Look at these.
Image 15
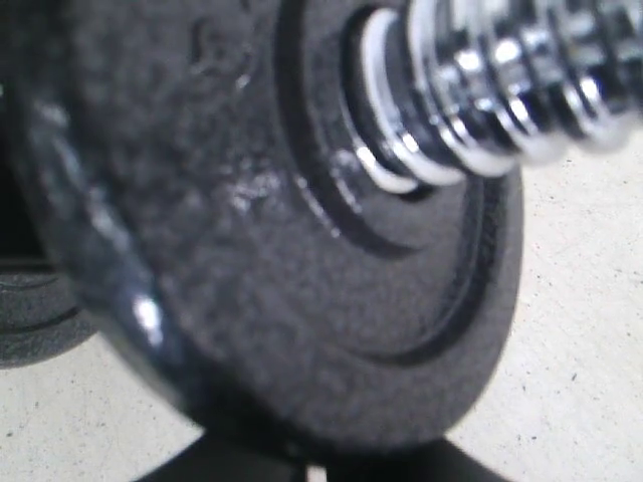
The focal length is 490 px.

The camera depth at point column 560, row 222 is 21.4 centimetres.
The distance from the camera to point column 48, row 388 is 21.6 centimetres.
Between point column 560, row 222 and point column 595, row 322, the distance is 4.4 centimetres.
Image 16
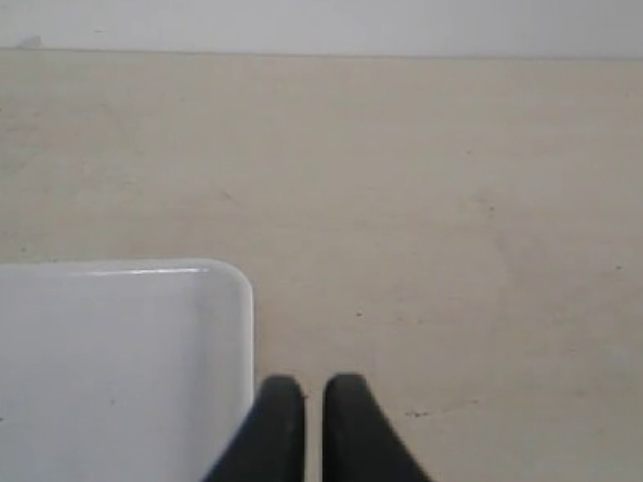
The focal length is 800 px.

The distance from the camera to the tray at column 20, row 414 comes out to 35.0 centimetres.
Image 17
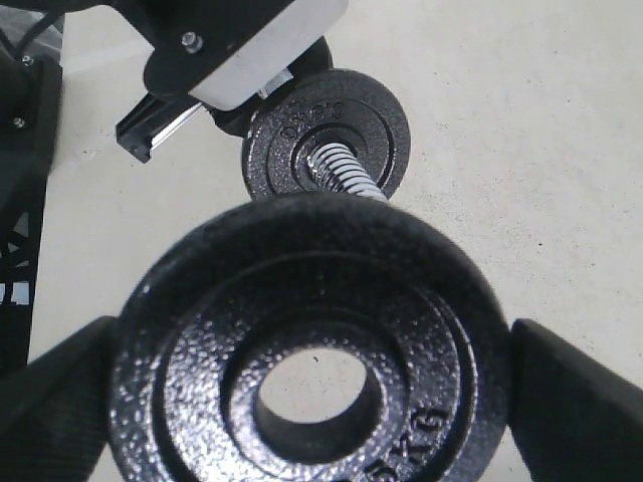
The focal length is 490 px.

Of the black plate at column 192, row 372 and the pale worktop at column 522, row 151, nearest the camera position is the black plate.
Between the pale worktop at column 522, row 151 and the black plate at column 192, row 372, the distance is 37.2 centimetres.
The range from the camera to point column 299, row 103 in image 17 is 21.4 centimetres.
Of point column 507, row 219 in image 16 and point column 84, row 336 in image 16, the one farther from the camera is point column 507, row 219 in image 16.
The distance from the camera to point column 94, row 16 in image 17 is 53.9 centimetres.
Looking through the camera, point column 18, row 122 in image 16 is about 56.6 centimetres away.
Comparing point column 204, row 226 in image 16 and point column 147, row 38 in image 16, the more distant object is point column 147, row 38 in image 16.
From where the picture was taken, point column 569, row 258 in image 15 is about 20.7 centimetres away.
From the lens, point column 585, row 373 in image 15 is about 18.7 centimetres away.
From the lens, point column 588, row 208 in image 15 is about 21.5 centimetres away.
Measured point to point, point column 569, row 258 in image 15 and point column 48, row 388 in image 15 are 22.9 centimetres apart.
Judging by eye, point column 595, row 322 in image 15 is 19.4 centimetres from the camera.
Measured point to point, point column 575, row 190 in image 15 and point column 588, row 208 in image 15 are 1.0 centimetres apart.
